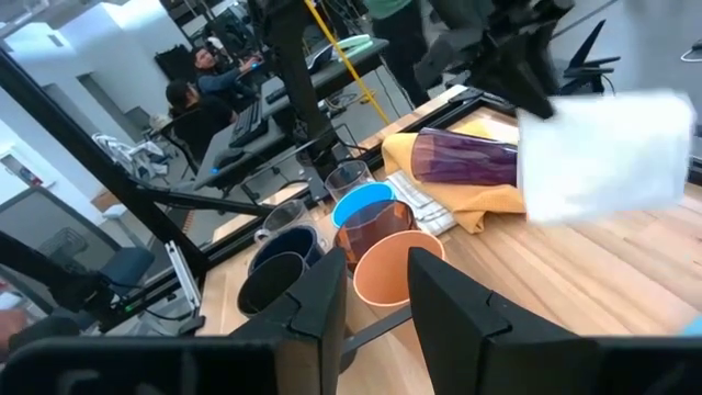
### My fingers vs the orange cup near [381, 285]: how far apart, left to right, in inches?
Right: 0.8in.

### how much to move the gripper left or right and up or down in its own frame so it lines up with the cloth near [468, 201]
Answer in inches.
Right: 6.3in / down: 4.8in.

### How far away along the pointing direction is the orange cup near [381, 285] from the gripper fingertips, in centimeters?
17.0cm.

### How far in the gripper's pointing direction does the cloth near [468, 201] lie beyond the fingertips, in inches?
14.5in.

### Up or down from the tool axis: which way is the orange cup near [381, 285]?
Down.

